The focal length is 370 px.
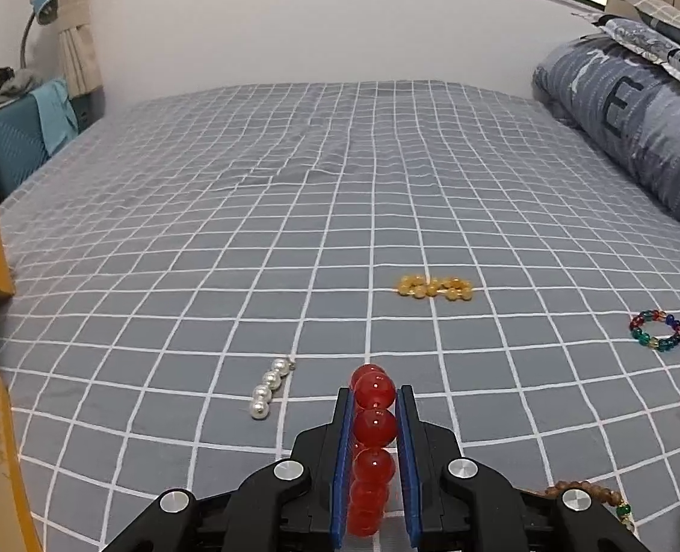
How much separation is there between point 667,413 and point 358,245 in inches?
12.57

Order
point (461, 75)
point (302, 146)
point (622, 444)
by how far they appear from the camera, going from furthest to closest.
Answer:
1. point (461, 75)
2. point (302, 146)
3. point (622, 444)

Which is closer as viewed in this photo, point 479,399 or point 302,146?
point 479,399

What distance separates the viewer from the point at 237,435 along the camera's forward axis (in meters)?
0.194

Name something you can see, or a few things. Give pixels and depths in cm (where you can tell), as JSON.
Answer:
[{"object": "desk lamp", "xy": [38, 15]}, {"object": "bed", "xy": [376, 171], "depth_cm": 56.3}]

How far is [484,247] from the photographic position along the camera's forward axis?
1.210 feet

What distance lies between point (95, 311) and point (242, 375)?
0.583 ft

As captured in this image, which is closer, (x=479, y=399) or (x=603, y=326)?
(x=479, y=399)

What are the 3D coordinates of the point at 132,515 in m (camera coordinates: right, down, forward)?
(-0.118, 0.125, 0.146)

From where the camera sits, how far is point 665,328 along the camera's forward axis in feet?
0.813

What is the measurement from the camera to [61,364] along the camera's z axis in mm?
233

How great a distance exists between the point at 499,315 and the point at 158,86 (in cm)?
122.5

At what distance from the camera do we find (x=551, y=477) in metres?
0.158

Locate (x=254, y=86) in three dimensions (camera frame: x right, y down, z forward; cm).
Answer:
(-26.2, -56.9, 98.5)

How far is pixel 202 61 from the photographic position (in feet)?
3.149

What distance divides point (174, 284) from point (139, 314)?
4.7cm

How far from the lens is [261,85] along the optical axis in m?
0.988

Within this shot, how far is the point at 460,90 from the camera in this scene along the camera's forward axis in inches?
36.66
